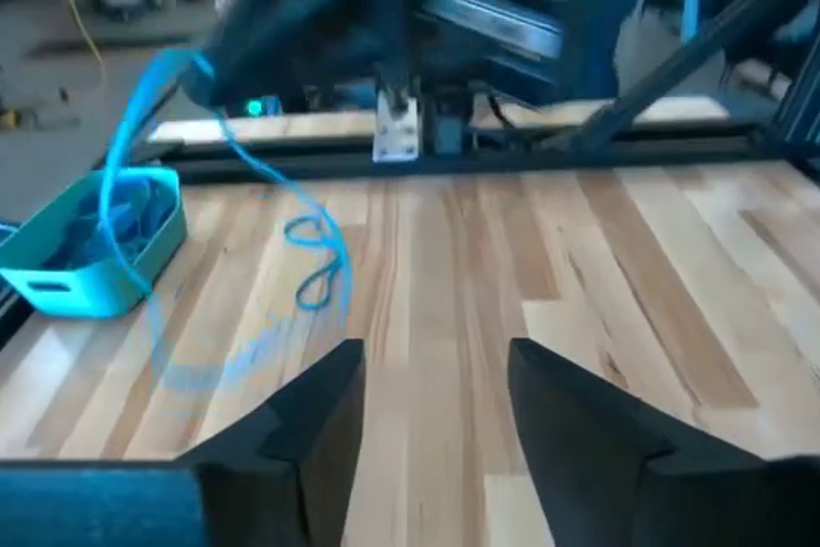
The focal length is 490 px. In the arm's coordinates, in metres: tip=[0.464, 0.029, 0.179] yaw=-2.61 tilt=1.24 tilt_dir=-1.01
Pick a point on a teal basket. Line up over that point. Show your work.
Teal basket: at (93, 290)
Going straight down, the gripper lands: below the picture
Offset right in the picture ≈ -0.255 m
Offset up in the picture ≈ 0.209 m
Picture right, in the arm's axes = (cos(yaw), sin(yaw)) = (cos(-2.61), sin(-2.61)) = (-0.862, -0.507)
Picture up, in the arm's axes = (-sin(yaw), cos(yaw)) = (0.507, -0.862)
Move = offset right * picture right + offset up * picture up = -0.255 * (-0.862, -0.507) + 0.209 * (0.507, -0.862) = (0.326, -0.051) m
New position = tip + move = (0.464, 0.029) + (0.326, -0.051) = (0.790, -0.022) m
Distance to move = sqrt(0.326^2 + (-0.051)^2) = 0.330 m
Already lined up (within 0.02 m)? 0.330 >= 0.02, so no
